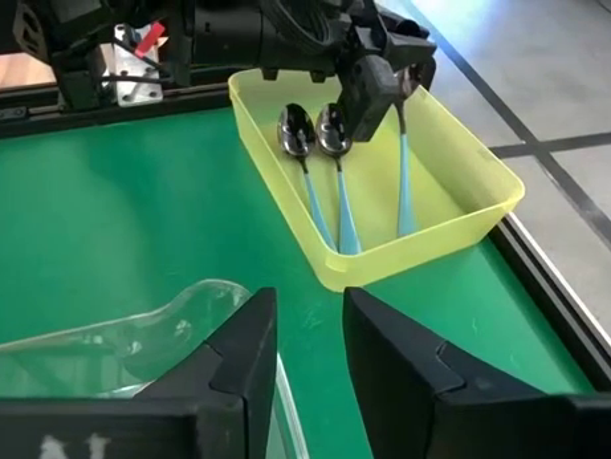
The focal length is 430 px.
Is the yellow tray @ (460, 219) to the gripper's left or to its right? Right.
In gripper-forward terms, how far away is the yellow tray @ (460, 219) from the tips? About 23.0 cm.
